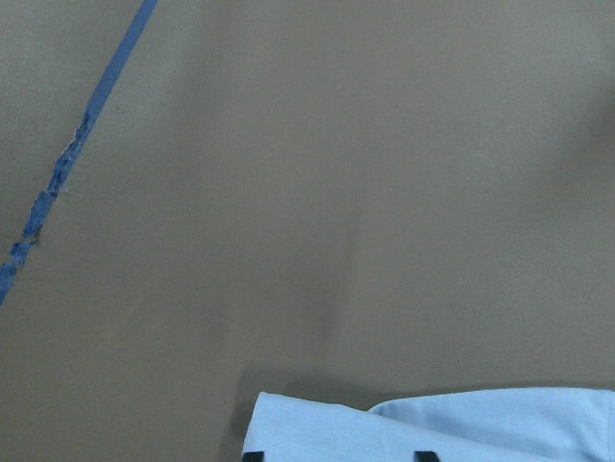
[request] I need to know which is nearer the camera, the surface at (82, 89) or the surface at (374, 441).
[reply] That's the surface at (374, 441).
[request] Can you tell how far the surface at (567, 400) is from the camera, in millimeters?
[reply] Close to 232 millimeters.
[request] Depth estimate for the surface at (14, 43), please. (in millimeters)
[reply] It's about 290 millimeters away.
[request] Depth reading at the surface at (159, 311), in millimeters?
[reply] 239 millimeters from the camera.
